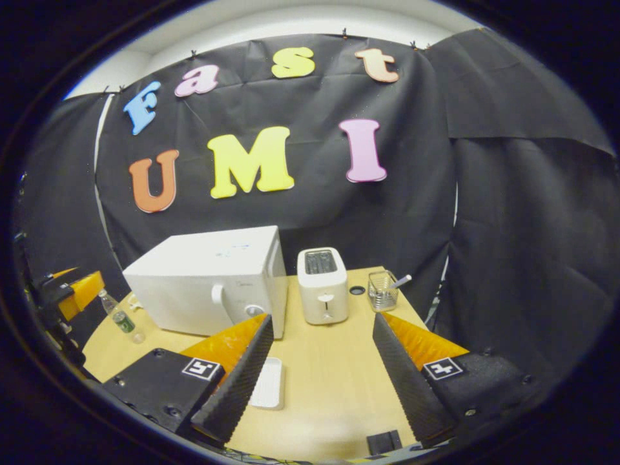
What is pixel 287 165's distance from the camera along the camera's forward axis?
31.69 inches

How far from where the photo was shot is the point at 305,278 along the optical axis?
1.693 ft

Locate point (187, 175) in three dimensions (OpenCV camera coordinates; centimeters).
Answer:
(-53.6, -28.3, 76.0)

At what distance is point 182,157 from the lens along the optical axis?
0.725 meters

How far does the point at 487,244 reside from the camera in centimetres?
62.2

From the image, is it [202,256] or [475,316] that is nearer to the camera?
[202,256]

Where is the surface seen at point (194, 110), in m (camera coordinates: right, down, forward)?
(-0.529, -0.628, 0.663)

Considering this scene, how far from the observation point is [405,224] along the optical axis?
2.803 ft

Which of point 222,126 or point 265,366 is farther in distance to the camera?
point 222,126

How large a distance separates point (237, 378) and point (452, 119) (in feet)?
3.627

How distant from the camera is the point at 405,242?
2.887 ft

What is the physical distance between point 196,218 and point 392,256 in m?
0.913

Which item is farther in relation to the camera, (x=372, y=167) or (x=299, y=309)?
(x=372, y=167)

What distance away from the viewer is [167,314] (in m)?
0.438

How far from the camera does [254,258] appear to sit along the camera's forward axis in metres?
0.446

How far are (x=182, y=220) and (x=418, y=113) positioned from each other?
3.957 feet

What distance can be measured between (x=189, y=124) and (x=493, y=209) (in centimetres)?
133.2
